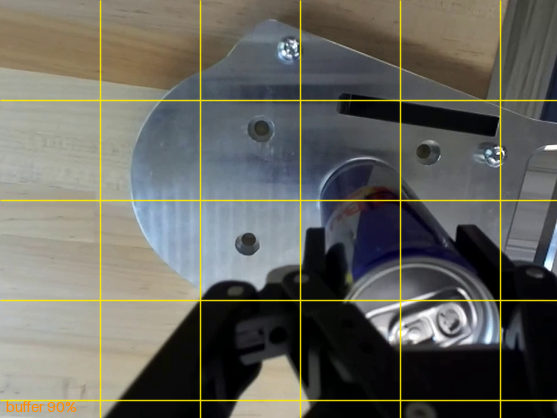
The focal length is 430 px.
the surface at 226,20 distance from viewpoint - 9.7 inches
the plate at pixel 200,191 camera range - 10.0 inches
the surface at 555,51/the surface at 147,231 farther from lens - The surface at 555,51
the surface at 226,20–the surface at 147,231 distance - 5.1 inches
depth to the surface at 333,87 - 9.3 inches
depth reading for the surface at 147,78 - 10.0 inches
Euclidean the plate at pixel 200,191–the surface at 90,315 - 4.6 inches
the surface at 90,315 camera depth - 11.4 inches
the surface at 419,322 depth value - 4.7 inches
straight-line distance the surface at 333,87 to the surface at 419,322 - 6.1 inches
